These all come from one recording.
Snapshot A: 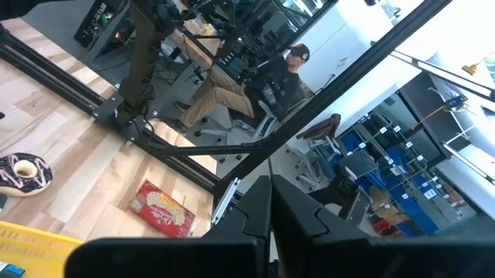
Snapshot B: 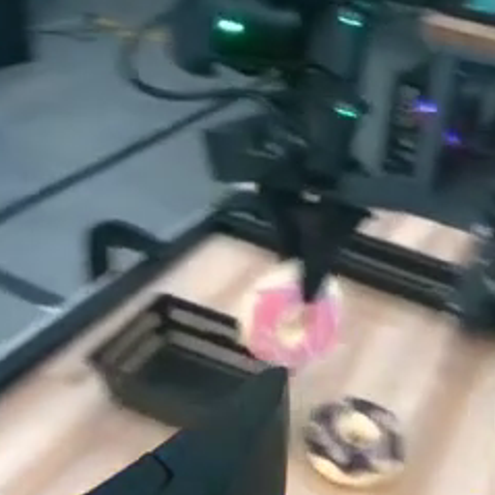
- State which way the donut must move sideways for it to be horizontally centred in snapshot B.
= left
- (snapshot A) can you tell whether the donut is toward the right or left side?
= left
